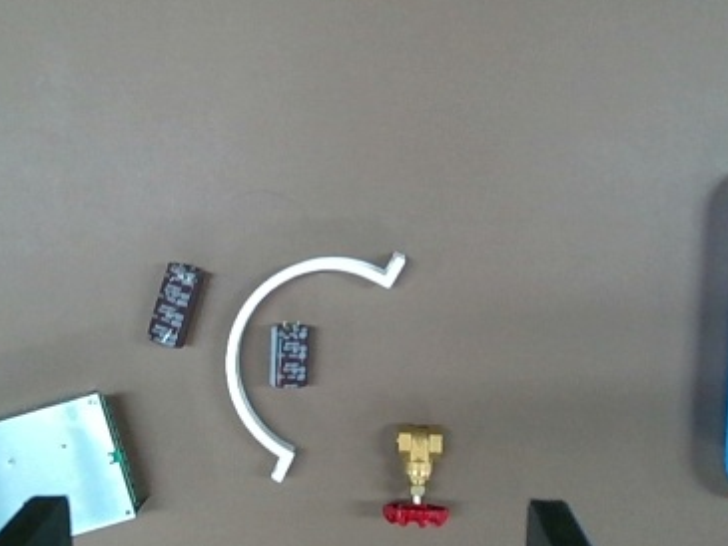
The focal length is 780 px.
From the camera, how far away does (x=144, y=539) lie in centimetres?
62.1

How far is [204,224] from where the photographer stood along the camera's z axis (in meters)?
0.608

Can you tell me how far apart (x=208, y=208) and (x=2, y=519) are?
0.281 metres

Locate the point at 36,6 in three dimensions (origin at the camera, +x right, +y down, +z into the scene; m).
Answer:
(-0.257, -0.209, 0.592)

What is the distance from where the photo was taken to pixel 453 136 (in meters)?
0.612

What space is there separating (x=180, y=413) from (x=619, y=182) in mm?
396

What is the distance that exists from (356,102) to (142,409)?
0.974 ft

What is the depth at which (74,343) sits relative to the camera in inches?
23.98

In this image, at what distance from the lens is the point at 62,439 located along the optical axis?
1.889 feet

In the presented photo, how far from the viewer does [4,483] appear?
577 mm

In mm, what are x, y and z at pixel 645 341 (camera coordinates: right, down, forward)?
(226, 55, 628)

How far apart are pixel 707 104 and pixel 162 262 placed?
452 mm

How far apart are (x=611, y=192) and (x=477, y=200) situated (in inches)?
4.24

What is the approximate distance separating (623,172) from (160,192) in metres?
0.368

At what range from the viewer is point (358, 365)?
2.032ft

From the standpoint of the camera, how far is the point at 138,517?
62.0cm

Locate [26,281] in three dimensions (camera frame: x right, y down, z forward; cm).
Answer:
(-26.7, 0.7, 60.5)

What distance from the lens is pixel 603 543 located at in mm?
637
